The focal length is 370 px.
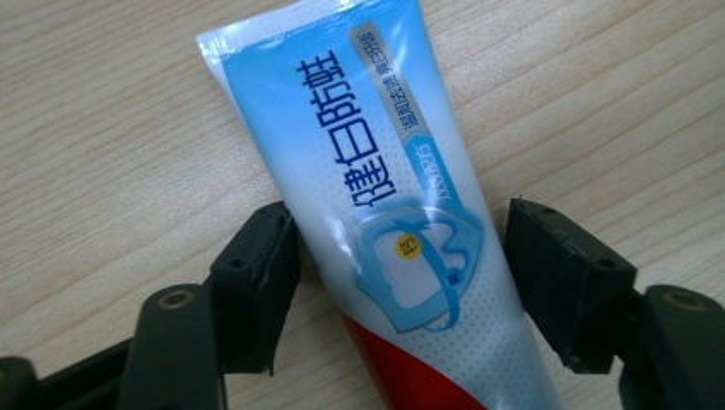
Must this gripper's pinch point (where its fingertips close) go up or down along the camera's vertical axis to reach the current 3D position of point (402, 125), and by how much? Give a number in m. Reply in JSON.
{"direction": "up", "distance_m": 0.027}

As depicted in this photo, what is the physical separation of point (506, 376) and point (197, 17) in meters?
0.125

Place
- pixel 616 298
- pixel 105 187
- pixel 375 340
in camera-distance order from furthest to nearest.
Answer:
pixel 105 187 → pixel 375 340 → pixel 616 298

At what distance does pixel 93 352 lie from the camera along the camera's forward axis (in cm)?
11.2

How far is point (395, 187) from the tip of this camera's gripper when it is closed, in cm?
2.9

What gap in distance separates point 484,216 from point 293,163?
0.158ft

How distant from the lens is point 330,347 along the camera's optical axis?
0.361 feet

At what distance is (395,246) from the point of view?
85mm

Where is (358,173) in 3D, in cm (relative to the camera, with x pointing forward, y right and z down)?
(8.9, -0.1, -0.8)

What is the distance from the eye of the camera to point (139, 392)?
0.047m

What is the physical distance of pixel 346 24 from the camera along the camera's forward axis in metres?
0.094

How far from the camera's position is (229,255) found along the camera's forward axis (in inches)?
2.74

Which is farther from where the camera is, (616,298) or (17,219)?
(17,219)

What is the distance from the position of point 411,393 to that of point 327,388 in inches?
1.41

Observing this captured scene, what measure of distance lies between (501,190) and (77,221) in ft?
0.412

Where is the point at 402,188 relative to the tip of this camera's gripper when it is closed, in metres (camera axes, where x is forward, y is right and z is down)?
(-0.026, 0.000, -0.011)

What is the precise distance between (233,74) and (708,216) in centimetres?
13.7

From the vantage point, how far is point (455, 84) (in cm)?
10.6

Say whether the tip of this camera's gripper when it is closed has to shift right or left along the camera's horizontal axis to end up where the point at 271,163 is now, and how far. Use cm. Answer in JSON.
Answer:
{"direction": "left", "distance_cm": 3.3}

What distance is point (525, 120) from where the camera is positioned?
106mm

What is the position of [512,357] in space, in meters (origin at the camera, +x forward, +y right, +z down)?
(0.085, 0.034, 0.035)

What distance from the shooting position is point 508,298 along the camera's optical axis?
0.251 feet

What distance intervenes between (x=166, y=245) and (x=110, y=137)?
0.118 ft

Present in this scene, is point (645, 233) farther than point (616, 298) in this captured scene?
Yes

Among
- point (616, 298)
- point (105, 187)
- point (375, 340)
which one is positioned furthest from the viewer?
point (105, 187)

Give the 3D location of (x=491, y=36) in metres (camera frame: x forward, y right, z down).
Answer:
(0.105, 0.037, -0.048)

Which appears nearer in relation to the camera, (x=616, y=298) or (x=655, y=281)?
(x=616, y=298)
